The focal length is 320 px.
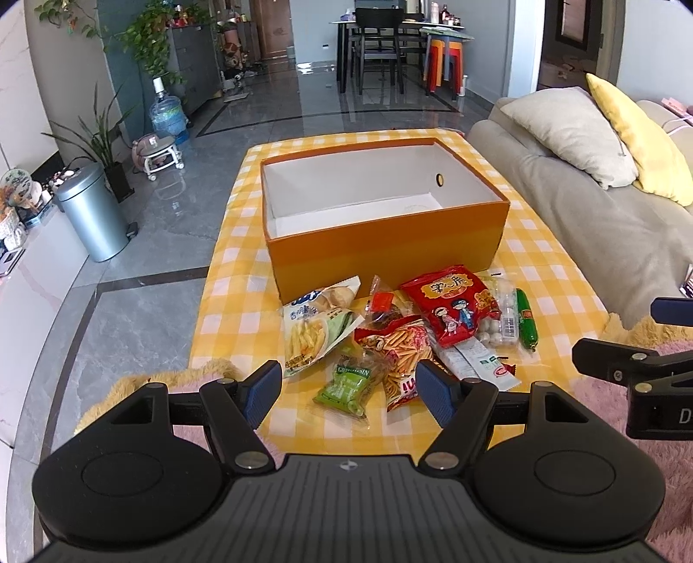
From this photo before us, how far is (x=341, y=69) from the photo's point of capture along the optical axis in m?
2.723

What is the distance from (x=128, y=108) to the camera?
172.2 centimetres

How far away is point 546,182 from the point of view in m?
0.678

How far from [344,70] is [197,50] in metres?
1.496

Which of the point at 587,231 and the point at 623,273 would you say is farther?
the point at 587,231

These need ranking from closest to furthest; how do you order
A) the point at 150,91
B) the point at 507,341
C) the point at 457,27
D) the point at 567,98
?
the point at 507,341 → the point at 567,98 → the point at 150,91 → the point at 457,27

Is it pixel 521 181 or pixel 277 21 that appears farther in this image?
pixel 277 21

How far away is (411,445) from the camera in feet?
0.925

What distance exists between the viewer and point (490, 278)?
37.7cm

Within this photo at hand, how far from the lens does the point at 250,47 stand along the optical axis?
412.5cm

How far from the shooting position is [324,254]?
343 mm

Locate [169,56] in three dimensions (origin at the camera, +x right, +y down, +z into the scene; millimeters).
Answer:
(-1458, -1899, 1804)

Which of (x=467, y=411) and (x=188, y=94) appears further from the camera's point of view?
(x=188, y=94)

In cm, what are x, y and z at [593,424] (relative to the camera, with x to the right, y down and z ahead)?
(6.3, 3.5, 6.1)

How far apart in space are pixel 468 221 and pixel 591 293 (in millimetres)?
248

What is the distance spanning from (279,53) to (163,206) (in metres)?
4.784

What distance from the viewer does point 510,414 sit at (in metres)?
0.087

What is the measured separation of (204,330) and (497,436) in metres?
0.366

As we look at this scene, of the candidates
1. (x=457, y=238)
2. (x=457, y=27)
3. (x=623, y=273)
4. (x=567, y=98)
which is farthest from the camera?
(x=457, y=27)

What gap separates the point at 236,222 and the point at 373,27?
2791mm

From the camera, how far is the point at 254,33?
4.135m

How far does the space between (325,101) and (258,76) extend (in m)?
2.245

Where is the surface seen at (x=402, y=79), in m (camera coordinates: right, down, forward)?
(0.501, -1.989, 2.560)
